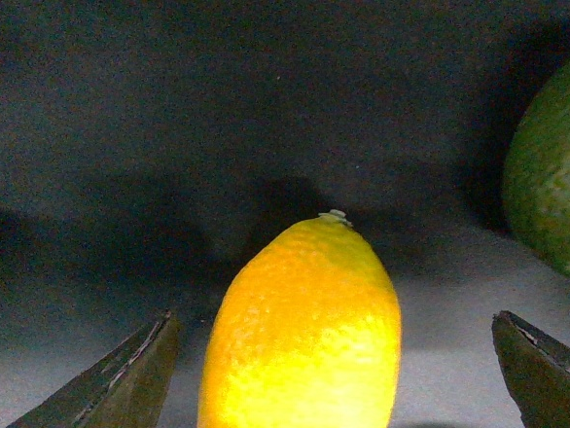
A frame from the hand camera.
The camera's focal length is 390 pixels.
Distance from the claw tips to the lemon seen at column 299, row 383 is estimated at 23 mm.
